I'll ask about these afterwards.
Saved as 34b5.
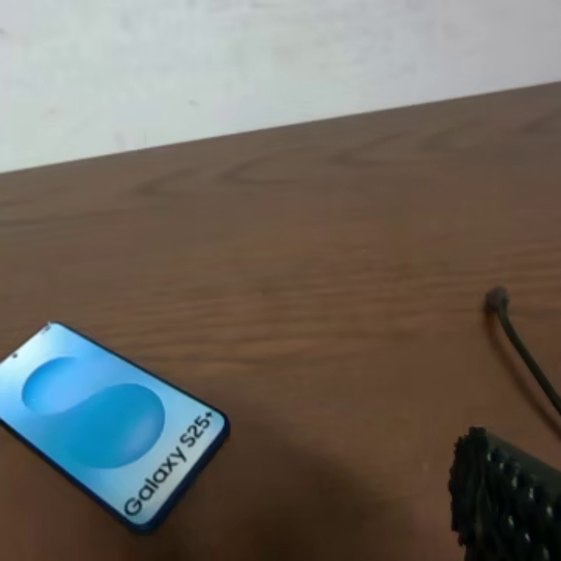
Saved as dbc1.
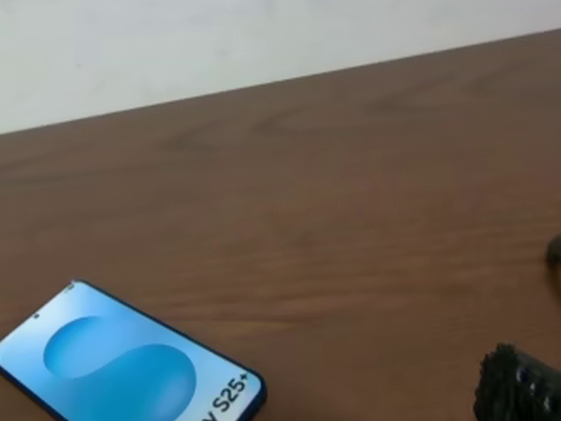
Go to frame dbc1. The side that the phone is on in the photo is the left.
